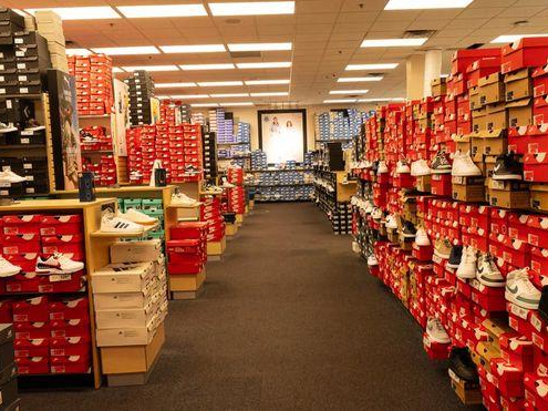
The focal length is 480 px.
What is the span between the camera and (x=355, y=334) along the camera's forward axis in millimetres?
4390

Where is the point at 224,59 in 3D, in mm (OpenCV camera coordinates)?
(-1074, -3163, 10506)

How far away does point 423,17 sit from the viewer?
25.3 ft

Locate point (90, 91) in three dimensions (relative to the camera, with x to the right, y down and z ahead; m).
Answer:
(-2.63, -1.63, 7.02)

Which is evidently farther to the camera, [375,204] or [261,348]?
[375,204]

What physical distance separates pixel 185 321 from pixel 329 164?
23.9ft

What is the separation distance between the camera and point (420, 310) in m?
4.28

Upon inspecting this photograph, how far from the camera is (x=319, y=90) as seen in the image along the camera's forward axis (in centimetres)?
1549

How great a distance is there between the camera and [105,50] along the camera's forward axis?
952cm

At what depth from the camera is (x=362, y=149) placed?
25.2 feet

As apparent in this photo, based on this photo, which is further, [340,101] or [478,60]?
[340,101]

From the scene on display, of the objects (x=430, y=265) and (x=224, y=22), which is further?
(x=224, y=22)

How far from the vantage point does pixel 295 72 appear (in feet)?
40.3

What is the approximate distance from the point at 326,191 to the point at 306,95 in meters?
5.20

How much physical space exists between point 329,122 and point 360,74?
4945 millimetres

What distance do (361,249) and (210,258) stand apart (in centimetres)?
246

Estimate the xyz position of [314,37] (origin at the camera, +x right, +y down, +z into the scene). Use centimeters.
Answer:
(75, -307, 878)

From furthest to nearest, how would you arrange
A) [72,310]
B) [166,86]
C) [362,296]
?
[166,86] > [362,296] > [72,310]

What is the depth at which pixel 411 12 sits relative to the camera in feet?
24.5

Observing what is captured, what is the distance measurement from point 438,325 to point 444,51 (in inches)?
321

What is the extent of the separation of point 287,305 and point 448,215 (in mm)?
2358

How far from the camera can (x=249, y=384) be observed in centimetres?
345

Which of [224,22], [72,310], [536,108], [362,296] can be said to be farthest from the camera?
[224,22]
